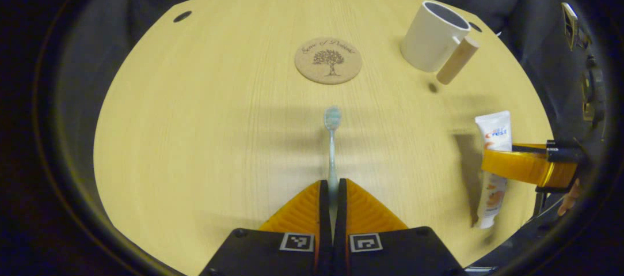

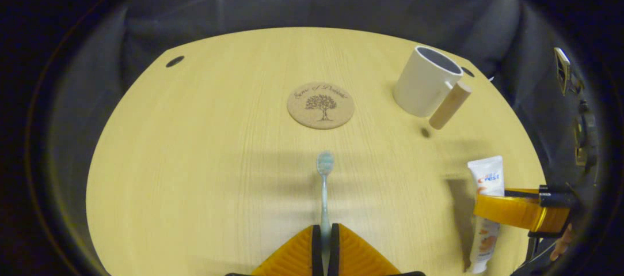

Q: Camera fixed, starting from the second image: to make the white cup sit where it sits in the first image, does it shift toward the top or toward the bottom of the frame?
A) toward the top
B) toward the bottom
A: A)
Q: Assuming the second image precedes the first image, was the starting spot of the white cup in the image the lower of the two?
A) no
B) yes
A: B)
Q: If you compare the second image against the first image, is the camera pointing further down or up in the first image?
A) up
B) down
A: B)
